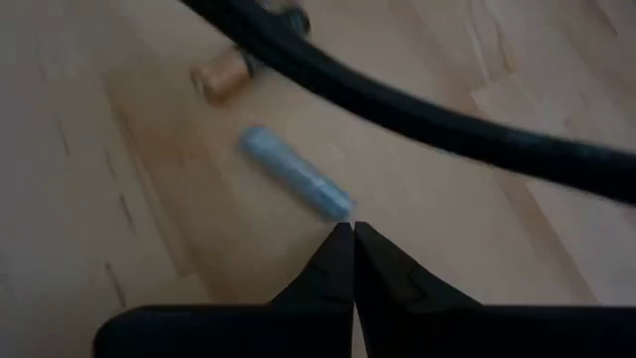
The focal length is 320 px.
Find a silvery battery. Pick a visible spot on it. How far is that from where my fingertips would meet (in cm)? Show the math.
Where the fingertips would meet: pixel (350, 238), depth ~ 11.0 cm
Silvery battery: pixel (293, 184), depth ~ 11.1 cm
Forward = object depth - fingertip depth = 11.1 - 11.0 = 0.1 cm
Right of the fingertips ~ -1.9 cm
Down from the fingertips ~ -1.8 cm
Straight-line distance = sqrt(forward**2 + right**2 + down**2) = sqrt(0.1**2 + (-1.9)**2 + (-1.8)**2) = 2.6 cm
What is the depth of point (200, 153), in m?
0.108
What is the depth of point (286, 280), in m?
0.105
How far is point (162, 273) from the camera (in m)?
0.096
